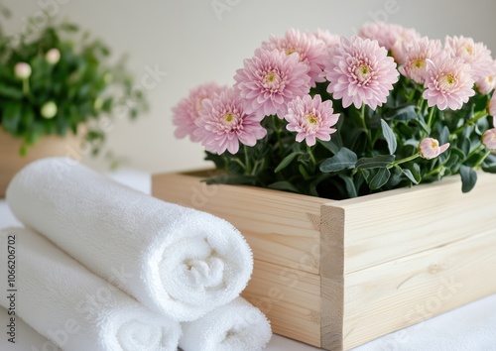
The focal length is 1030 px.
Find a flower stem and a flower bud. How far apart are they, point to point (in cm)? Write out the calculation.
Flower stem: at (365, 125), depth ≈ 107.0 cm
Flower bud: at (432, 148), depth ≈ 98.5 cm
Difference in the image plane ≈ 6.0 cm
Depth difference = 107.0 - 98.5 = 8.5 cm
Distance = sqrt(difference in the image plane^2 + depth difference^2) = sqrt(6.0^2 + 8.5^2) = 10.4 cm
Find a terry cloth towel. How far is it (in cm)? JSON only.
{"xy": [134, 237], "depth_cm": 93.6}
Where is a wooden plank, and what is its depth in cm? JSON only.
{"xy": [255, 217], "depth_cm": 104.5}
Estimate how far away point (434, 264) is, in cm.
106.3
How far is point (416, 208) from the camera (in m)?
1.027
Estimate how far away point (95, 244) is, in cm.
98.7
